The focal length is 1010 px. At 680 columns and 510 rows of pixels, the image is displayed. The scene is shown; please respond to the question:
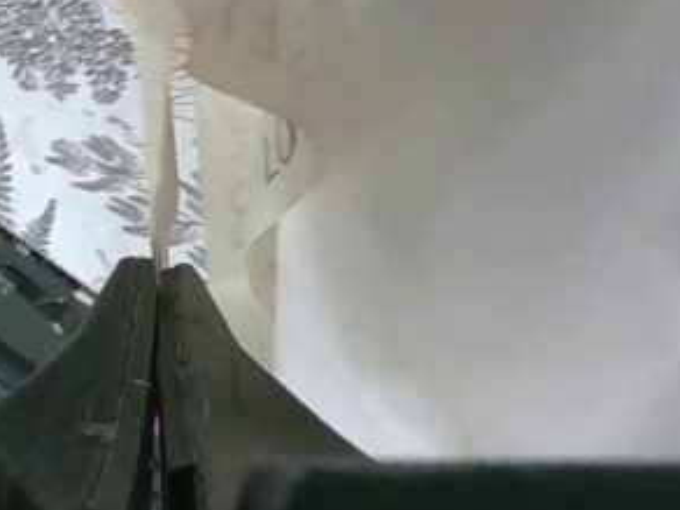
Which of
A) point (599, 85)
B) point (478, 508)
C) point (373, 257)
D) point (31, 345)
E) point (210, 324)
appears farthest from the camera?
point (31, 345)

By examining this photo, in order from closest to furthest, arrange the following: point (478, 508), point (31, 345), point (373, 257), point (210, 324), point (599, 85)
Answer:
point (478, 508) < point (210, 324) < point (599, 85) < point (373, 257) < point (31, 345)

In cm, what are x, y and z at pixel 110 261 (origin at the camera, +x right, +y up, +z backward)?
(-6.5, -0.2, -28.1)

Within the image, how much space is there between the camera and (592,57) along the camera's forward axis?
0.182m

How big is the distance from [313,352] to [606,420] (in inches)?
2.58

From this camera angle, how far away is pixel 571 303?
203mm

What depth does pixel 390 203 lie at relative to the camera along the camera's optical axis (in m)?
0.214

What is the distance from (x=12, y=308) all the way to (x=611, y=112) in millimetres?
201

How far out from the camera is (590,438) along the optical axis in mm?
212

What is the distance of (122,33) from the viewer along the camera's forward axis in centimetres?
23.8

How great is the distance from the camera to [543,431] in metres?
0.217

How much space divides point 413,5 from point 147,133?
72 millimetres

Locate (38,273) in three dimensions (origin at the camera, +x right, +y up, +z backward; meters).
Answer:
(-0.092, -0.006, -0.297)

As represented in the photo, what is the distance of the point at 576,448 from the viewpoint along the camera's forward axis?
21.4 centimetres

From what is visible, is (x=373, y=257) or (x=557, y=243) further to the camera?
(x=373, y=257)

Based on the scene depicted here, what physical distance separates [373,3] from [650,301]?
0.075 meters

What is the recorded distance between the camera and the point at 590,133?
18.8cm

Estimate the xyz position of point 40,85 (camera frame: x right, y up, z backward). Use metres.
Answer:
(-0.080, 0.045, -0.259)

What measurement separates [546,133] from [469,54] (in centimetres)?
2.0

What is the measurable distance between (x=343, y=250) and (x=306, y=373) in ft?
0.116

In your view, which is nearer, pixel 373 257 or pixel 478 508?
pixel 478 508

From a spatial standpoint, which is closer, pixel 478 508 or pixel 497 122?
pixel 478 508

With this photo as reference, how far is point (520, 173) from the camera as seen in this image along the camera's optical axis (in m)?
0.197
